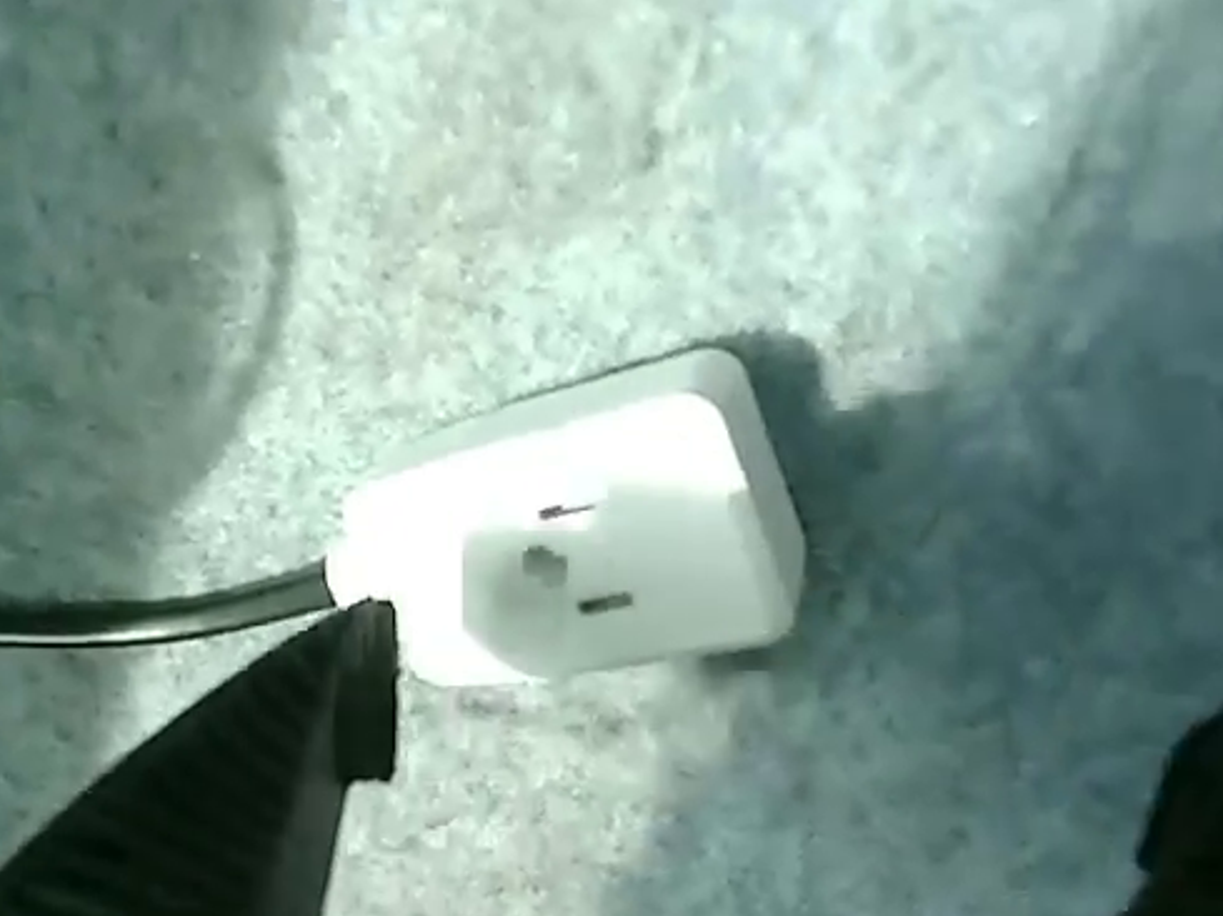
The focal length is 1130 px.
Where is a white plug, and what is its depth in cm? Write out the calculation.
Pixel: (606, 524)
Edge pixels: (520, 403), (597, 668)
Size in pixels = √((597 - 520)² + (668 - 403)²) = 276 px
Real size ≈ 3.3 cm
Distance from the camera = focal length × real size / size in pixels = 1130 × 3.3 / 276 = 13.5 cm
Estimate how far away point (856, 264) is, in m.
0.13
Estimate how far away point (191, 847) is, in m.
0.09
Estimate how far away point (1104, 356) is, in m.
0.13
